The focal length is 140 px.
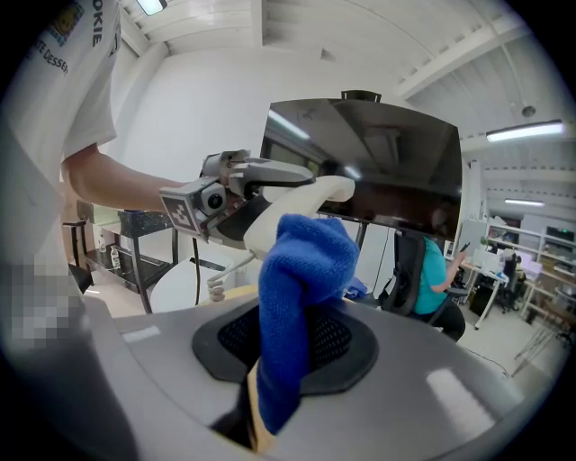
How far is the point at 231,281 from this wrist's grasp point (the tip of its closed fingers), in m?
0.992

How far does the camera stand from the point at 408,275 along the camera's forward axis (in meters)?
0.756

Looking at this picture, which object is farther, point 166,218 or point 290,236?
point 166,218

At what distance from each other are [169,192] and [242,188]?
0.090m

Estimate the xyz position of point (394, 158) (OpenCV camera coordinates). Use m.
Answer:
(0.535, -0.344, 0.541)

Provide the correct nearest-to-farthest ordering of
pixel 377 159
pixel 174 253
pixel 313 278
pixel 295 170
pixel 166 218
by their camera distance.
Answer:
1. pixel 313 278
2. pixel 295 170
3. pixel 377 159
4. pixel 166 218
5. pixel 174 253

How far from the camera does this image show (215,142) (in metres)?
1.023

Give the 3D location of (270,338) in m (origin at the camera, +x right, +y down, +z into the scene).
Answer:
(-0.013, 0.076, 0.077)

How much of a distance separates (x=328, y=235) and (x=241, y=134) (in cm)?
137.0

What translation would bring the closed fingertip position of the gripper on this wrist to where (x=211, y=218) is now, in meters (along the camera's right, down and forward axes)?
(-0.087, -0.063, 0.044)

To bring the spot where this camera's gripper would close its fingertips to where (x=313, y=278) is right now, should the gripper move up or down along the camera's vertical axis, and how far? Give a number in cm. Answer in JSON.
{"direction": "up", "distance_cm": 2.4}

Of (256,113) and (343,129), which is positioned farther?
(256,113)

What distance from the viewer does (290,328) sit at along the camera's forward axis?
7.7 cm

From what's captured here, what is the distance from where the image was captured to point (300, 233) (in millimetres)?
85

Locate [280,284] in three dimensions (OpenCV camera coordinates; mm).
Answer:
(-5, 33, 74)

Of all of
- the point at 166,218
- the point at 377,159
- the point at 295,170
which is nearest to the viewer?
the point at 295,170

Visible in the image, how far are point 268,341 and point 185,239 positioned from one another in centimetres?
135.8

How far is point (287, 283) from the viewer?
7.5cm

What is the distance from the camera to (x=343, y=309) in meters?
0.072

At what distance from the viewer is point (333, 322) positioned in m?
0.068

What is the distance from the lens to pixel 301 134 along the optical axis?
68.6cm

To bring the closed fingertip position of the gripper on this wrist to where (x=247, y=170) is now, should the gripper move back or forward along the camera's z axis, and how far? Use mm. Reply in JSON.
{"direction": "forward", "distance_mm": 49}

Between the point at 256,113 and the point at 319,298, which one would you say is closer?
the point at 319,298

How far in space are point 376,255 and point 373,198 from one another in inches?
32.16

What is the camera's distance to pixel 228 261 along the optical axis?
3.221ft

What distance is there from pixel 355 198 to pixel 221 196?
646 millimetres

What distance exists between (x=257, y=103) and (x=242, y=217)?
1.518m
